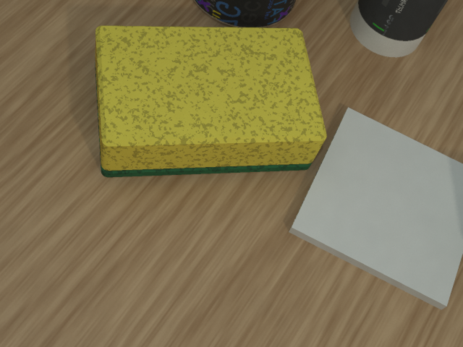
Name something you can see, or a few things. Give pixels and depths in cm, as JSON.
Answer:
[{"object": "tile", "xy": [388, 208], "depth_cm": 34.1}]

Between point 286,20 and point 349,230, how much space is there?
13.9cm

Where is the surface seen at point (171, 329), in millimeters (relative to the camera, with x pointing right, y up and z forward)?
(-26, -69, 298)

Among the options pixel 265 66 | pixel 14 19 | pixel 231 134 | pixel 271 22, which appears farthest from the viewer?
pixel 271 22

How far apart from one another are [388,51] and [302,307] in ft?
0.549

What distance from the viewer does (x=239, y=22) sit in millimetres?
379

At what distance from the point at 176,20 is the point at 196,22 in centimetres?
1.2

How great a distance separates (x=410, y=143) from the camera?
0.364 m

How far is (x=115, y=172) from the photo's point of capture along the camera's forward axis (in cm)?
32.4

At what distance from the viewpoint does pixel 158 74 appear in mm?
323

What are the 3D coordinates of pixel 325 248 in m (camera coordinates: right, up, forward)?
(0.046, -0.036, 0.328)

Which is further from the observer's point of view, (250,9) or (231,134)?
(250,9)

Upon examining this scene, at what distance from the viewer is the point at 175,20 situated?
1.256 ft

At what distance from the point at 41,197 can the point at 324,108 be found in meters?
0.158

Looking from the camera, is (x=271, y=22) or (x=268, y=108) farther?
(x=271, y=22)

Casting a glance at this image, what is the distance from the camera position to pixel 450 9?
0.428 m

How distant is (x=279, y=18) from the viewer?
38.8 centimetres

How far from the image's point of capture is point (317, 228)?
1.078ft
